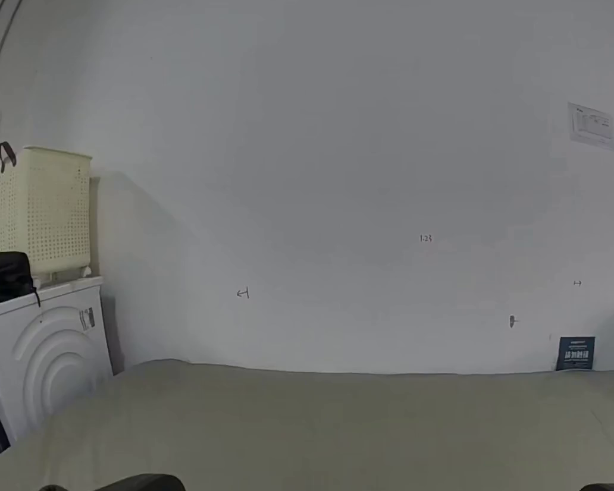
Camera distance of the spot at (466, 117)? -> 105.1 cm
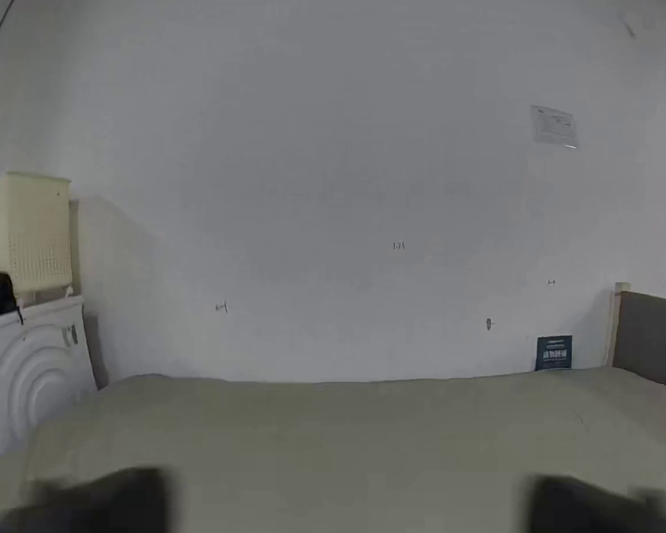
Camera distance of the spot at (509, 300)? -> 107.9 cm
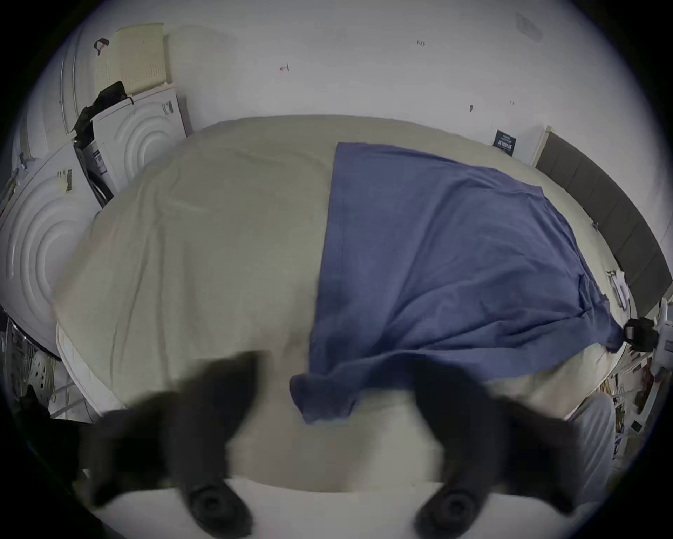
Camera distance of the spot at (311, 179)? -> 29.0 cm
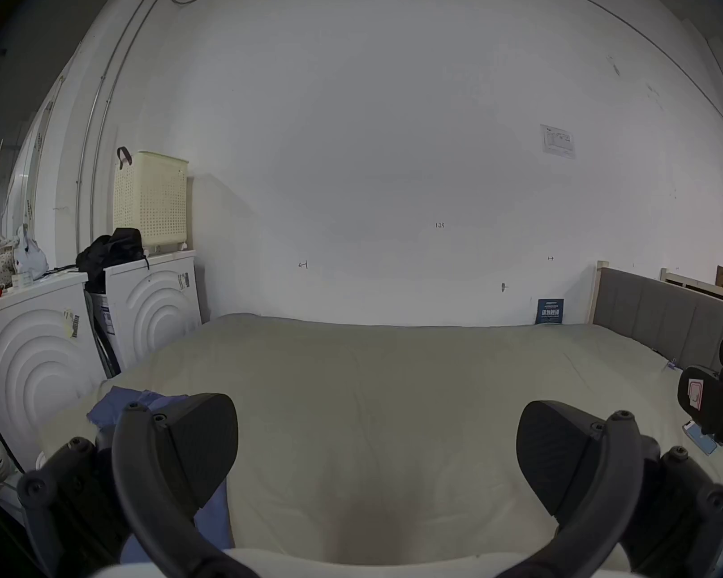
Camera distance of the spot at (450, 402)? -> 56.5 cm
